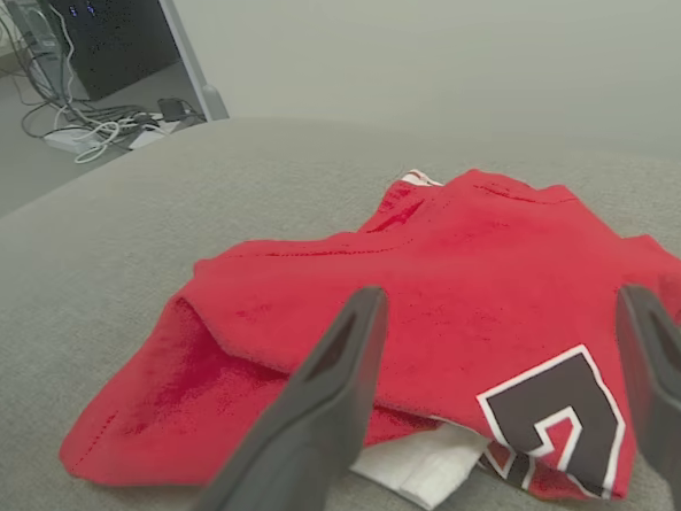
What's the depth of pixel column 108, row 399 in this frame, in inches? 10.7 in
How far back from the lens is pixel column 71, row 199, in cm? 57.5 cm
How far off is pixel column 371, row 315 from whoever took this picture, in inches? 3.9 in
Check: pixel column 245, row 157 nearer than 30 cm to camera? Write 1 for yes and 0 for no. 0
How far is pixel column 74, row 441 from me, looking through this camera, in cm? 27.0 cm
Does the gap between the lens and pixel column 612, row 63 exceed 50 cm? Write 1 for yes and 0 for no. 1
